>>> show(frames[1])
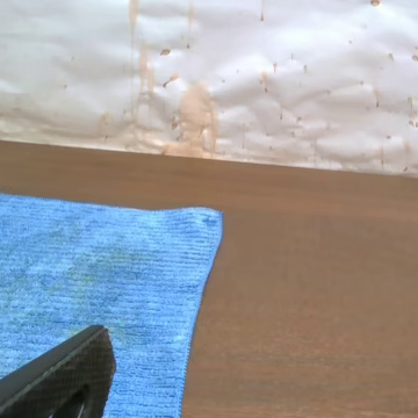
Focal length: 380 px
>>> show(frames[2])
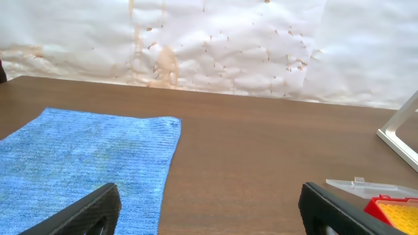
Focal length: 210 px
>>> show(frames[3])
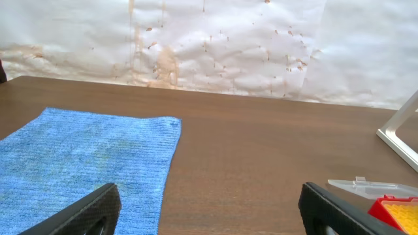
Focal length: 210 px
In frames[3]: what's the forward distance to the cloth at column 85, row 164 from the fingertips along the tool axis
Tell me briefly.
Roughly 18.4 cm ahead of the tips.
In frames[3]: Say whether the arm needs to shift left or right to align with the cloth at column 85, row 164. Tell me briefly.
Left, that's it.
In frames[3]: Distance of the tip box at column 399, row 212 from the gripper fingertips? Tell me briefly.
27.9 cm.
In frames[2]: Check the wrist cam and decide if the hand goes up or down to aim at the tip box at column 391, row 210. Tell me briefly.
Nudge it down.
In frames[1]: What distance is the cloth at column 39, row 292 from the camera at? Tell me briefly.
Approximately 33.4 cm.
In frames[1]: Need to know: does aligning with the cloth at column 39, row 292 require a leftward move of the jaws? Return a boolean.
true
